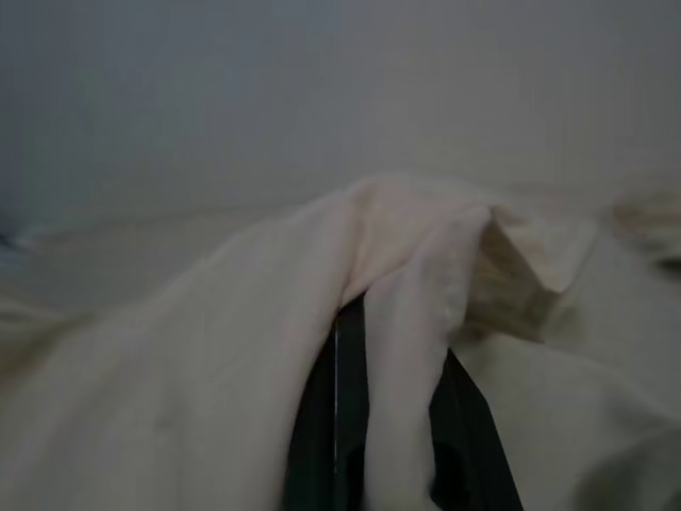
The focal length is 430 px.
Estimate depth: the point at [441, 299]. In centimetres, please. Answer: approximately 7.8 cm
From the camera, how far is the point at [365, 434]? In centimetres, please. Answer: approximately 6.5 cm
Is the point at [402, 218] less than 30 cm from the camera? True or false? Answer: true
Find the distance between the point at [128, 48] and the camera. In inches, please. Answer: approximately 33.2 in
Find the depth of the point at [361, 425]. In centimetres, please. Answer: approximately 6.5 cm
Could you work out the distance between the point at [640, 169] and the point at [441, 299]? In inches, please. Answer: approximately 38.9 in
